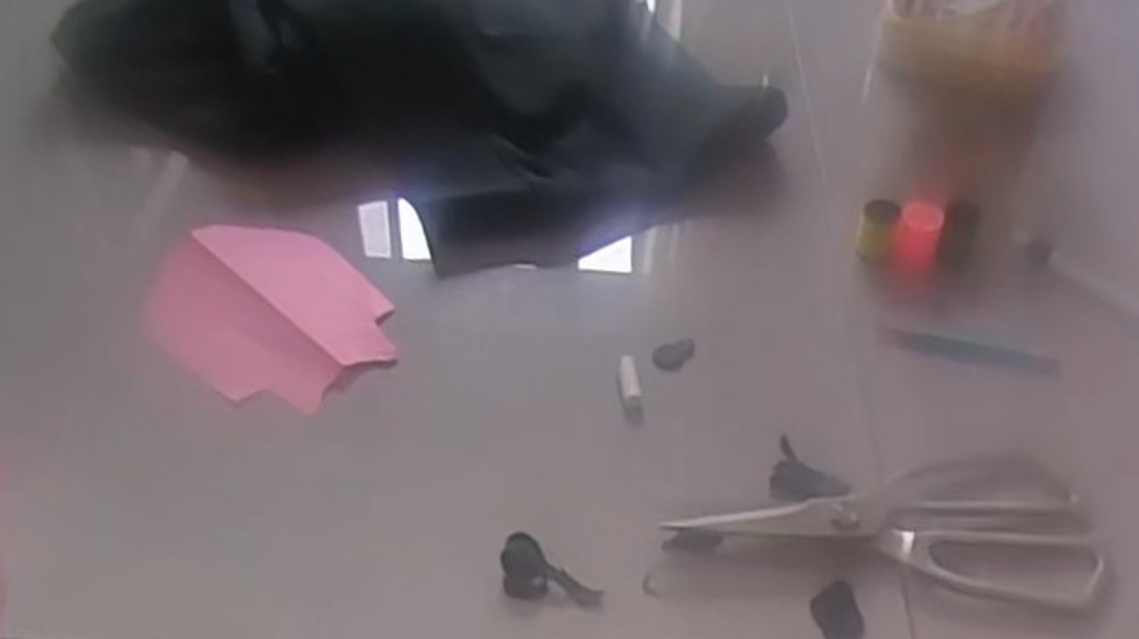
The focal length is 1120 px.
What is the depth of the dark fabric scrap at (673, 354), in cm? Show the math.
Opposite edges: (652, 362), (695, 349)
True size: about 2.4 cm
Size in the image = sqrt((695 - 652)^2 + (362 - 349)^2) = 45 px
Distance = focal length * true size / size in the image = 1120 * 2.4 / 45 = 59.7 cm
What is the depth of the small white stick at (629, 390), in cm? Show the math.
Opposite edges: (625, 355), (635, 425)
True size: about 3.6 cm
Size in the image = sqrt((635 - 625)^2 + (425 - 355)^2) = 71 px
Distance = focal length * true size / size in the image = 1120 * 3.6 / 71 = 56.8 cm
